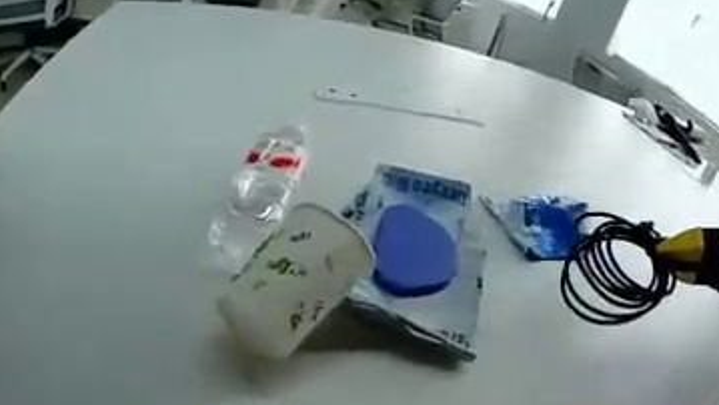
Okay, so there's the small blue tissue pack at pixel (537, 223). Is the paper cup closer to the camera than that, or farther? closer
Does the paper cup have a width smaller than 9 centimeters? yes
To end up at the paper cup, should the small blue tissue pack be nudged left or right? left
